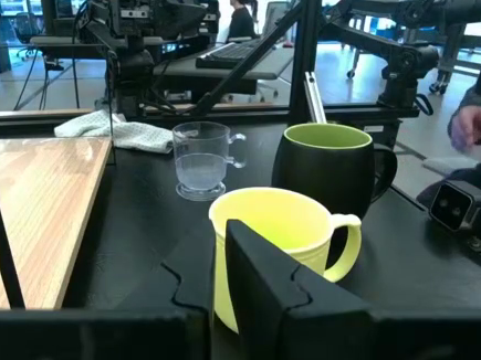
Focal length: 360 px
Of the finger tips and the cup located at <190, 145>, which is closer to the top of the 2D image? The cup located at <190, 145>.
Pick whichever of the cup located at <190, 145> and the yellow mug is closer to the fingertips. The yellow mug.
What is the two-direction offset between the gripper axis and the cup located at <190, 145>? 0.3 inches left and 2.5 inches down.
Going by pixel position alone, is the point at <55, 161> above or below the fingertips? Above.
